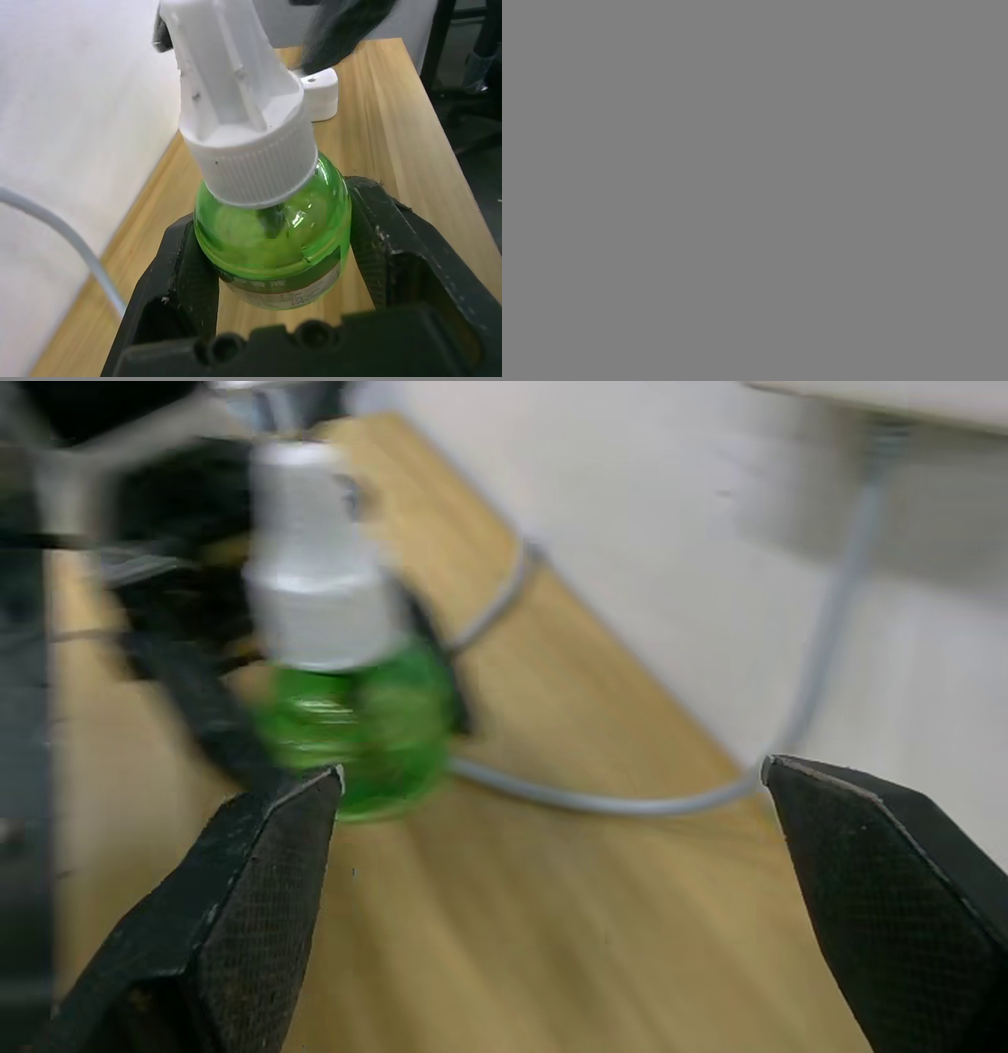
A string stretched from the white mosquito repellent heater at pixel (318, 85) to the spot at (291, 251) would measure 28.8 cm.
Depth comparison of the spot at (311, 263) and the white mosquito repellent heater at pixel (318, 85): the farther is the white mosquito repellent heater at pixel (318, 85).
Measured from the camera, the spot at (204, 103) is 6.0 cm away.
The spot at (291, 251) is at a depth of 7.1 cm.
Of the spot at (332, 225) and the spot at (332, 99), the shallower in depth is the spot at (332, 225).
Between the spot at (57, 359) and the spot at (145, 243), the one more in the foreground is the spot at (57, 359).
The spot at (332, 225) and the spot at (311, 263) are 1.0 cm apart.
